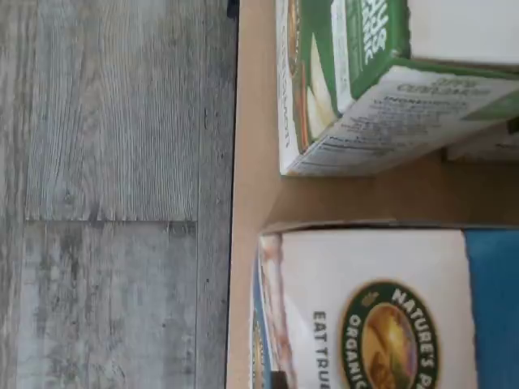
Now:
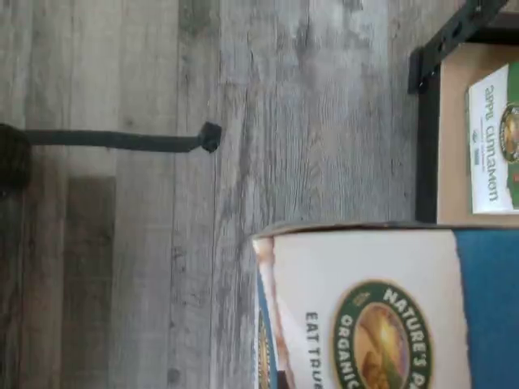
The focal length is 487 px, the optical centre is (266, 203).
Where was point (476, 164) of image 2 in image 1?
[278, 95]
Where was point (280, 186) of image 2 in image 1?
[38, 144]
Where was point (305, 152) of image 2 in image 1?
[76, 95]
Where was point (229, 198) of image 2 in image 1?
out of view
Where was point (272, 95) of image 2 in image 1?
[31, 13]
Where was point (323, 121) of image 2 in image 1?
[104, 50]
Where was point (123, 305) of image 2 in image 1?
out of view
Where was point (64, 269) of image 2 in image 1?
out of view
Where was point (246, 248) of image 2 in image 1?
out of view
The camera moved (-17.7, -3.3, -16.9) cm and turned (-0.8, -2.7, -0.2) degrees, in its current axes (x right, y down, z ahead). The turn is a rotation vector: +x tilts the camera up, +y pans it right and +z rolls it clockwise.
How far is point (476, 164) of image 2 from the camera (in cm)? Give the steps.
Match in image 1: (278, 95)
Lens distortion: small
Without the rotation = (278, 95) rotated by (0.8, 2.7, 0.2) degrees = (301, 88)
Shift in x = 301 - 476 = -175 px
Pixels from centre = 301 - 266 = 35 px
Depth = (focal length · move right - pixels from centre · move ahead) / shift = (487 · (-17.7) - 35 · (-16.9)) / (-175) = (-8619.9 - (-591.5)) / (-175) = -8028.4 / (-175) = 45.9 cm
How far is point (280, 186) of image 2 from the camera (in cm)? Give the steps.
Match in image 1: (38, 144)
Lens distortion: small
Without the rotation = (38, 144) rotated by (0.8, 2.7, 0.2) degrees = (65, 138)
Shift in x = 65 - 280 = -215 px
Pixels from centre = 65 - 266 = -201 px
Depth = (focal length · move right - pixels from centre · move ahead) / shift = (487 · (-17.7) - (-201) · (-16.9)) / (-215) = (-8619.9 - 3396.9) / (-215) = -12016.8 / (-215) = 55.9 cm
